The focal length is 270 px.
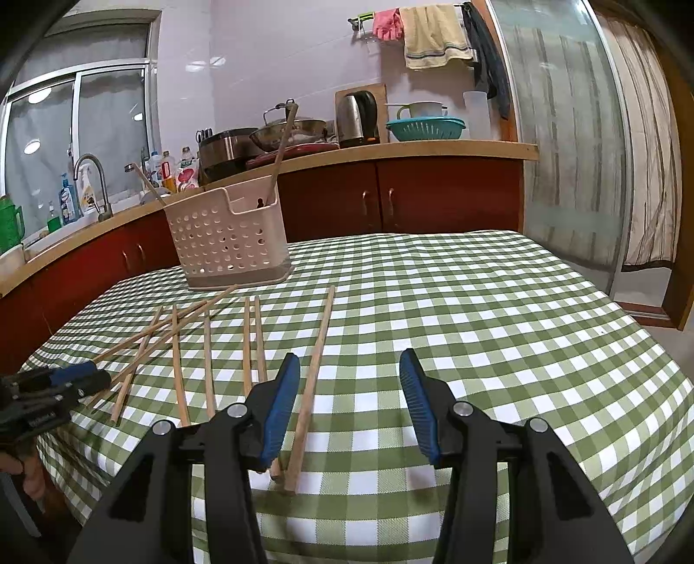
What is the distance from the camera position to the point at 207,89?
1.24 metres

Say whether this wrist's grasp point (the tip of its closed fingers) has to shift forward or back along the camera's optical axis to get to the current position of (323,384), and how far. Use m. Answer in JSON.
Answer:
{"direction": "forward", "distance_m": 0.051}

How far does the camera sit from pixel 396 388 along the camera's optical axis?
16.9 cm

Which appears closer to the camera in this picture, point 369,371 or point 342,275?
point 369,371

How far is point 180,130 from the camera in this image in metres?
1.19

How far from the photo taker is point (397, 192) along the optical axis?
0.64 metres

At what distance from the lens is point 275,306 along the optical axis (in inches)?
11.78

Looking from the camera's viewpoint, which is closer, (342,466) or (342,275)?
(342,466)

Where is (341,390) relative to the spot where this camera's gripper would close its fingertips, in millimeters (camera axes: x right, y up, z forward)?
(-6, -30, 43)

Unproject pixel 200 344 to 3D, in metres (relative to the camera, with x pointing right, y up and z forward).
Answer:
(-0.155, -0.053, 0.244)

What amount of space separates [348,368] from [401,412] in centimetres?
5.7

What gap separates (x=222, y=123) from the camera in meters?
1.37

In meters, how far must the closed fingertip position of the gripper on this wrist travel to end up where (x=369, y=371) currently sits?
0.06

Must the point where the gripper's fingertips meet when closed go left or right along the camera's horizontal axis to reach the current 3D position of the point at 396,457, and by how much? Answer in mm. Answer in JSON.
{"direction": "right", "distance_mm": 24}

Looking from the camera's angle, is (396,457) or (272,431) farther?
(396,457)

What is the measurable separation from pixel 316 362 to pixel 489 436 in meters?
0.15

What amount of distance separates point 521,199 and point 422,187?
0.25 metres

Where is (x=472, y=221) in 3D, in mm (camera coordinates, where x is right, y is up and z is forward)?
(306, 178, 593)

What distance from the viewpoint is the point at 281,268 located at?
14.30 inches

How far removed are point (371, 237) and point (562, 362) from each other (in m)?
0.41

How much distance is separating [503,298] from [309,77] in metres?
1.42

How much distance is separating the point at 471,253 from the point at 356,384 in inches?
11.46

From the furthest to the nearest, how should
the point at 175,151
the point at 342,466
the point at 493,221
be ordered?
the point at 175,151 > the point at 493,221 > the point at 342,466

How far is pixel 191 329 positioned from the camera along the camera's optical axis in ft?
0.90

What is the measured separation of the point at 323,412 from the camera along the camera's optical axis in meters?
0.16

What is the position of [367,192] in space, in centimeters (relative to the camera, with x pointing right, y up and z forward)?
(4.9, 26.7, 67.2)

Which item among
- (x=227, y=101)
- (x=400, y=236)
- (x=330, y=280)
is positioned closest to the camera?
(x=330, y=280)
